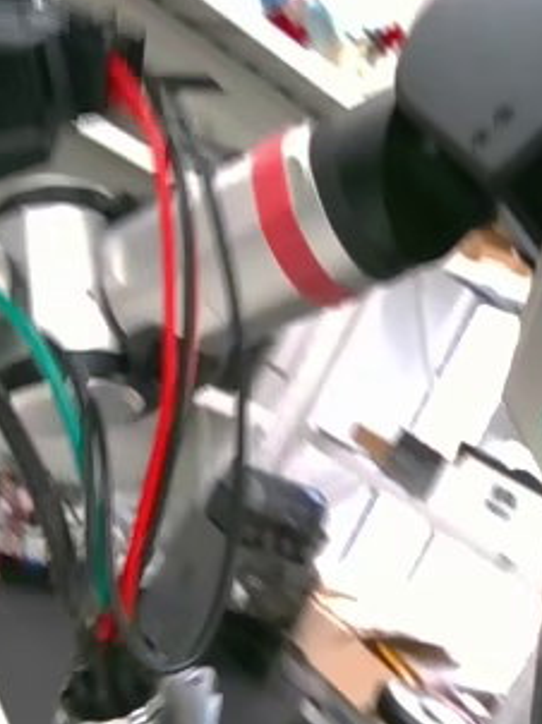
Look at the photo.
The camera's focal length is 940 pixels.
Q: Please report the distance between the lens and the spot at (255, 92). (in m) Answer in JSON.
A: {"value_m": 3.20}
Q: Straight-line distance, the spot at (291, 75) to the spot at (241, 715) in m? Answer in JSON.
A: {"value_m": 1.96}
Q: the depth at the spot at (241, 715) in m? Answer in JSON.
A: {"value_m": 2.72}
Q: Taking 1 m as the threshold, is the spot at (238, 698) beyond it from the camera? Answer in JSON.
A: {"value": true}
Q: Could you estimate how far the spot at (22, 574) is from the camera in m? Answer in JSON.
A: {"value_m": 2.73}
Q: Need depth of the spot at (22, 610) from the camera. (in m) Answer in JSON.
A: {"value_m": 2.53}
Q: I'd like the distance from the camera to the spot at (291, 75). (in m) Answer in JSON.
A: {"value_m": 2.99}
